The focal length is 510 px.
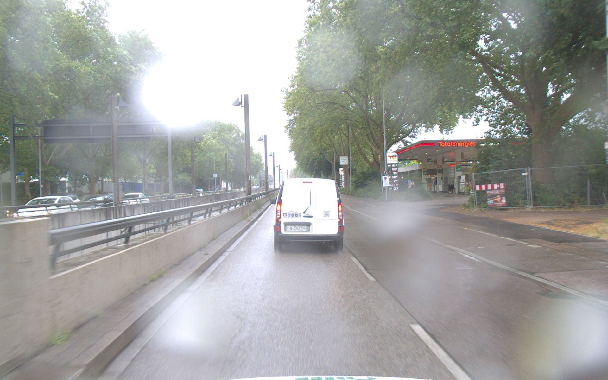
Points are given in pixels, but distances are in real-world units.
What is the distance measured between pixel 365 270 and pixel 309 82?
36.9 metres

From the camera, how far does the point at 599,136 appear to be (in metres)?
26.5

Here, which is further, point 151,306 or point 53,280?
point 151,306

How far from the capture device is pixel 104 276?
5.59 m

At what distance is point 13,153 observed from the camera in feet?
156

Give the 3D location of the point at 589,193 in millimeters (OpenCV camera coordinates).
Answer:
(13379, 302, 24403)

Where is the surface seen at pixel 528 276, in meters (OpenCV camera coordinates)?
(4.10, 1.60, 9.55)

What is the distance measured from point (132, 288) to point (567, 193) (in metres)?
24.4

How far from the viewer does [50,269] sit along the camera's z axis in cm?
434

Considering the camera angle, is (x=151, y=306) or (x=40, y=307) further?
(x=151, y=306)

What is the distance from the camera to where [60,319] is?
4617 millimetres

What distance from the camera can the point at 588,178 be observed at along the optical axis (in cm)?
2494

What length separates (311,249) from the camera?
39.1 ft

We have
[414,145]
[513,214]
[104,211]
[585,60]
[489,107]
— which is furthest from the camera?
[414,145]

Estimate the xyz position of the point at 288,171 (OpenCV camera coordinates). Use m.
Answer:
(-0.49, -0.34, 12.01)

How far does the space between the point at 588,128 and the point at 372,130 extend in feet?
107

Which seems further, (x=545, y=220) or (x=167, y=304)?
(x=545, y=220)

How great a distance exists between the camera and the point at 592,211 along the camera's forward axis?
22263 mm

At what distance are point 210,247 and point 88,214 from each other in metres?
15.1

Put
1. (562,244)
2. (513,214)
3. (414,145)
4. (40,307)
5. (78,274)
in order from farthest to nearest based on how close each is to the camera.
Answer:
1. (414,145)
2. (513,214)
3. (562,244)
4. (78,274)
5. (40,307)

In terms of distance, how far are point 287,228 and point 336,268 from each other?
2.05 meters

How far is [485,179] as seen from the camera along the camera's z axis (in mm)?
28818

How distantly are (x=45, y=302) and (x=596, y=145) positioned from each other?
89.1 ft
